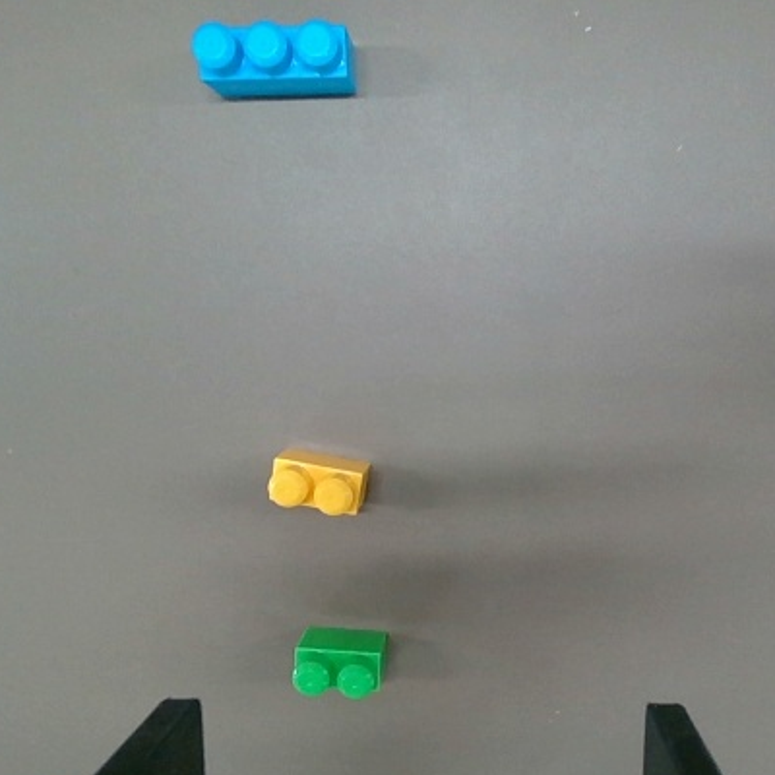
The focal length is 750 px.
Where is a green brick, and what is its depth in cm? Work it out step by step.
Pixel: (341, 661)
Endpoints: (295, 660), (384, 666)
Size in pixels = √((384 − 295)² + (666 − 660)²) = 89 px
Real size ≈ 6.4 cm
Depth = focal length × real size / size in pixels = 750 × 6.4 / 89 = 53.9 cm
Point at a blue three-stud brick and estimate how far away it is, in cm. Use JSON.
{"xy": [274, 59], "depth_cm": 46.6}
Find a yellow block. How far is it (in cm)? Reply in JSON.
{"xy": [320, 483], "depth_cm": 51.4}
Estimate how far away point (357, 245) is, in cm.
53.3
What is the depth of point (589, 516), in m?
0.569
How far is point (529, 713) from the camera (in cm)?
59.8
